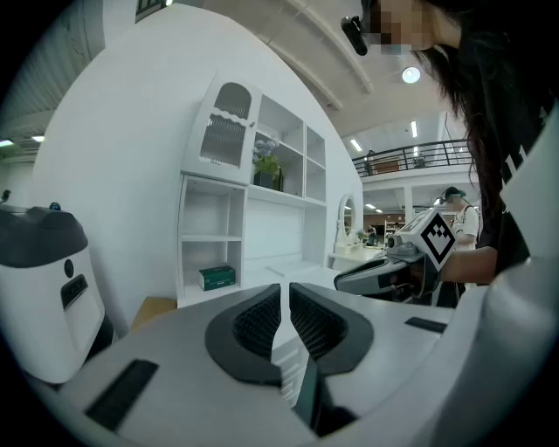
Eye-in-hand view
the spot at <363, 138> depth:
180 inches.
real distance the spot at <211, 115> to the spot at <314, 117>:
59 inches.
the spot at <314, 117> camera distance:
56 inches.
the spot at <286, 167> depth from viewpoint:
40 inches.
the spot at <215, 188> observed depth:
23 inches.
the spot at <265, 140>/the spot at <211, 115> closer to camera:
The spot at <211, 115>.
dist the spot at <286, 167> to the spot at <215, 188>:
24 inches.
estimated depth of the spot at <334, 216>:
65 inches.
